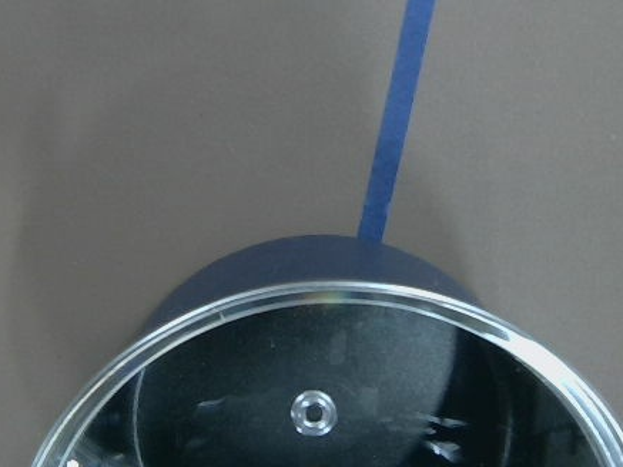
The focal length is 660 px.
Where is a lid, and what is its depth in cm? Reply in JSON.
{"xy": [325, 423], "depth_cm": 24.9}
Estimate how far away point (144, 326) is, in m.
0.256
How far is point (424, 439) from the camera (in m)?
0.250
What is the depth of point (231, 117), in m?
0.246
